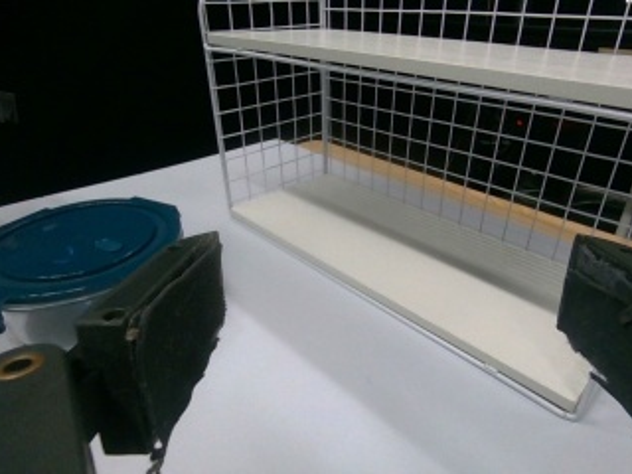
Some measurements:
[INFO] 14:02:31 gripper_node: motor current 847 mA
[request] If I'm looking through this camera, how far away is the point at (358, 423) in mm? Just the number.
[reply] 267
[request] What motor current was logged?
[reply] The logged motor current was 847 mA.
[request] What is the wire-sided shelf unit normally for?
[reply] Storing or displaying items
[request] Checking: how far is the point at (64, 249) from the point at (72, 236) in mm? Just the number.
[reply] 20
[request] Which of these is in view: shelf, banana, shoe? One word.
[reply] Shelf
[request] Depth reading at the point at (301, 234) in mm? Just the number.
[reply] 450
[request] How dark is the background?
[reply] Very dark, almost black
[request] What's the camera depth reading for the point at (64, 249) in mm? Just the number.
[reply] 328
